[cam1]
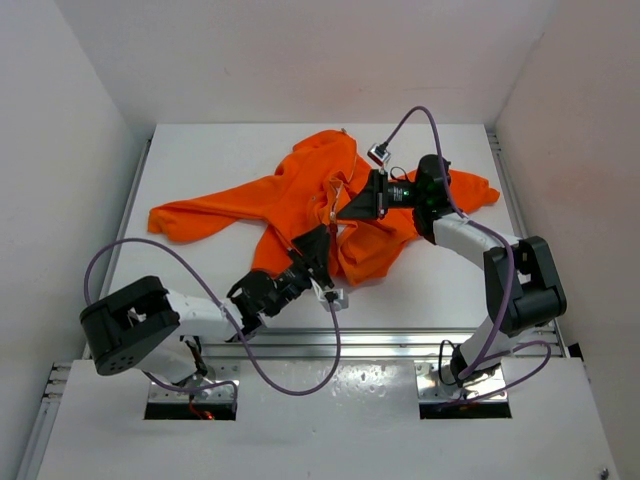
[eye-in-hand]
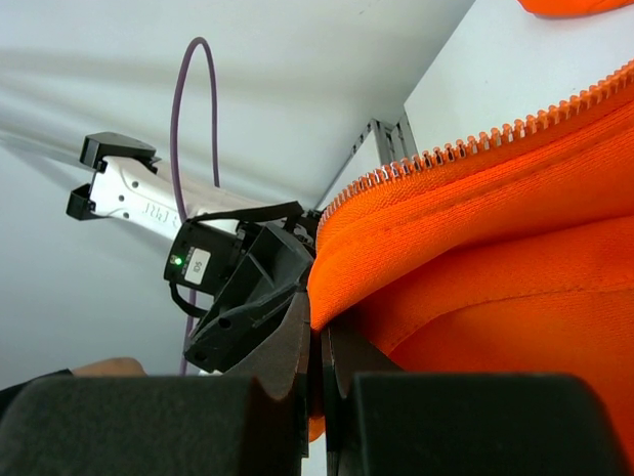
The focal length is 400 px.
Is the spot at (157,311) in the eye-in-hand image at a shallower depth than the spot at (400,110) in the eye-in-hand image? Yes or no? No.
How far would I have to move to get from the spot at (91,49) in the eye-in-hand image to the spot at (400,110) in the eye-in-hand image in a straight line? 23.5 inches.
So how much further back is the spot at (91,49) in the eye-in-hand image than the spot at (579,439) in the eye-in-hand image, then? 28.0 inches.
